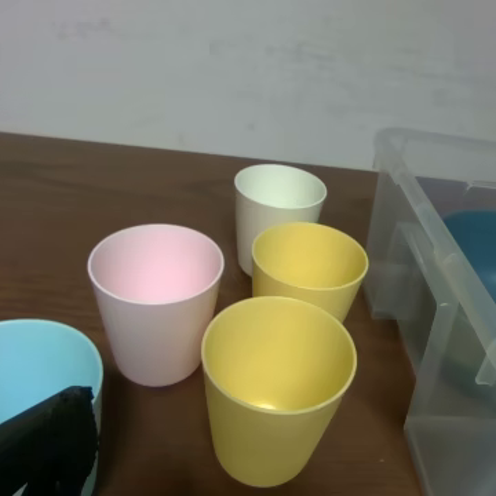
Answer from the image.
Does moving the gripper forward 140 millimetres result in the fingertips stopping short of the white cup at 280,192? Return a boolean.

True

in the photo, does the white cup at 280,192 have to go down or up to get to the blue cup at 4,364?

Down.

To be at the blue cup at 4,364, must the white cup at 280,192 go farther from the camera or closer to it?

Closer.

